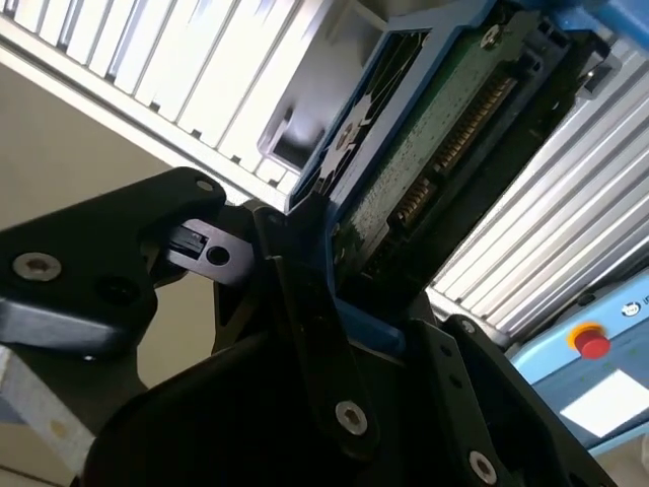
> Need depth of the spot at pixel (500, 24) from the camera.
9.5 centimetres
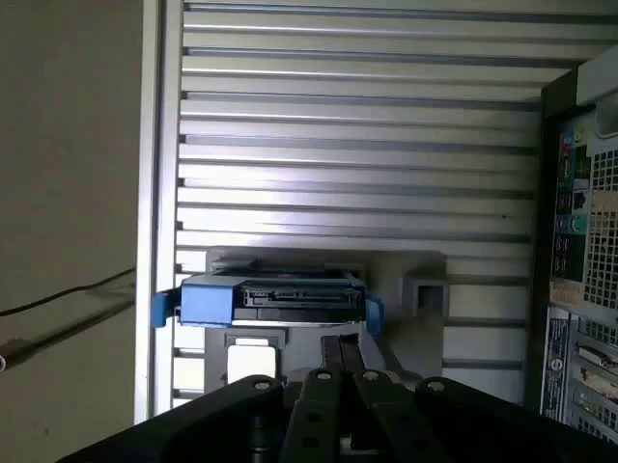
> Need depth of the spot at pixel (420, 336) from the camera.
34.2 centimetres
